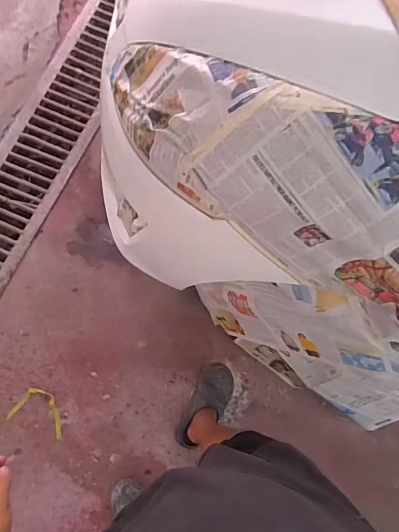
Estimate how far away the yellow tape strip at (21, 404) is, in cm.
141.9
